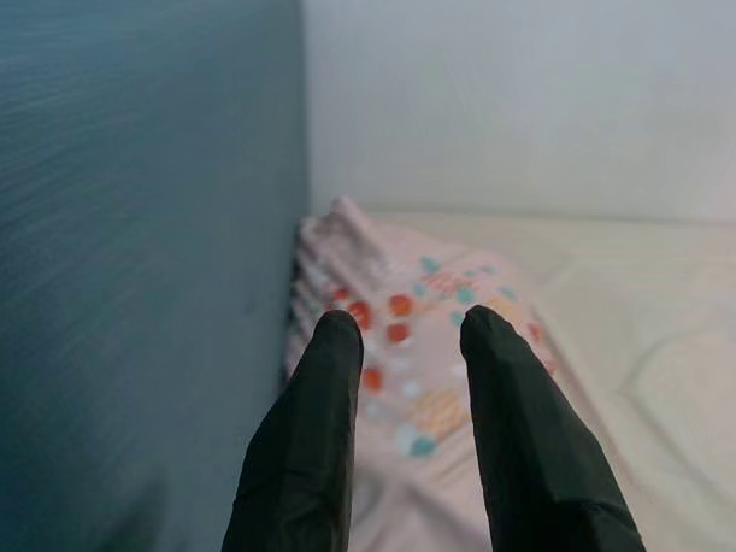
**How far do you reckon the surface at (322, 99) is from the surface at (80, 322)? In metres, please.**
Looks like 0.83 m.

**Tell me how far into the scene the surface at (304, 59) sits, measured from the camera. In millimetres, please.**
The camera is 848 mm from the surface at (304, 59).

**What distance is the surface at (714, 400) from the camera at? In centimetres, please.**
I'd say 67 cm.

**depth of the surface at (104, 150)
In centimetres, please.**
It's 17 cm away.

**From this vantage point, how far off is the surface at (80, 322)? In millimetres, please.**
Roughly 156 mm from the viewpoint.

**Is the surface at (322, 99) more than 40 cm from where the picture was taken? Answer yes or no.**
Yes

